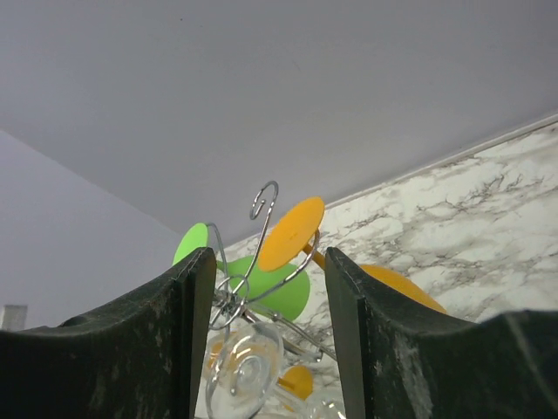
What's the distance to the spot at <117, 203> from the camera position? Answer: About 0.948 meters from the camera.
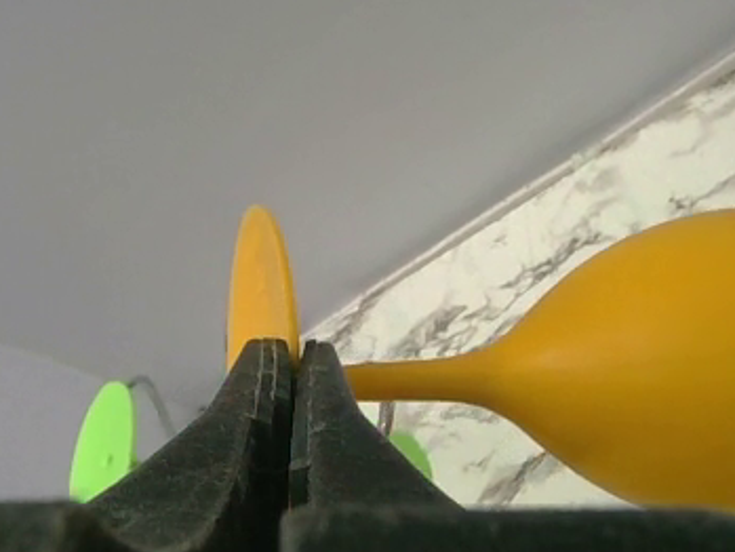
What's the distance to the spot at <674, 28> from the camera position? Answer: About 0.615 meters from the camera.
